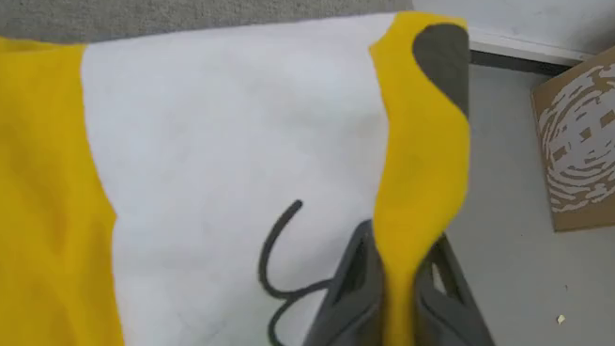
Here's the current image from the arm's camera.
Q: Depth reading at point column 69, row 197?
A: About 173 mm.
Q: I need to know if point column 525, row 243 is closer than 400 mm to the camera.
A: Nope.
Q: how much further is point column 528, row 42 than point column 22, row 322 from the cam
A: About 487 mm.
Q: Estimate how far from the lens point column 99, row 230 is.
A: About 171 mm.
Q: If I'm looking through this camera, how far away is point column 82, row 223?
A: About 172 mm.
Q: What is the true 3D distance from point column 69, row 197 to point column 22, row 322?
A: About 44 mm.
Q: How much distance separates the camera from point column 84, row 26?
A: About 191 mm.
